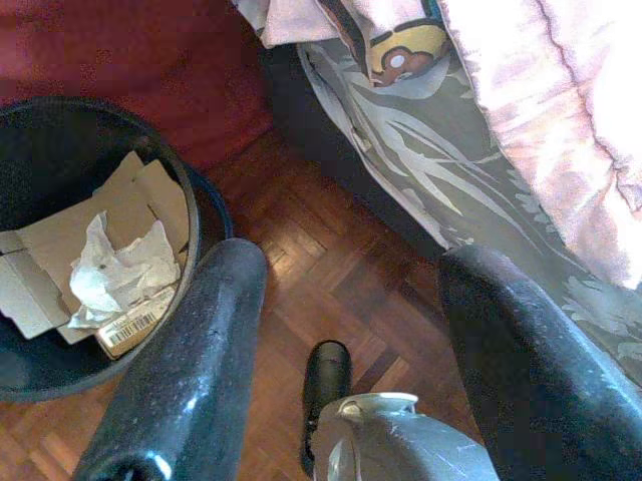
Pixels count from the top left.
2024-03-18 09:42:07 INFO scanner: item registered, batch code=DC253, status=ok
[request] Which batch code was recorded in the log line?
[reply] The batch code recorded was DC253.
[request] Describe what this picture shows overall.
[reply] The camera looks down at a parquet wood floor, with dark gripper fingers and a grey part in the foreground. On the left is a dark round container holding cardboard and crumpled white paper, with red fabric behind it. On the right, pink fabric hangs over a grey surface with a leafy pattern.
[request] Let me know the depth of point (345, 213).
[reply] 70 cm
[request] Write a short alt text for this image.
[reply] A view down past a gripper to a wooden floor, between a dark bin of rubbish and pink and grey patterned fabric.
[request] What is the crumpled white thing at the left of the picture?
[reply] It looks like a crumpled piece of paper or tissue.
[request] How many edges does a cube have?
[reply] A cube has 12 edges.
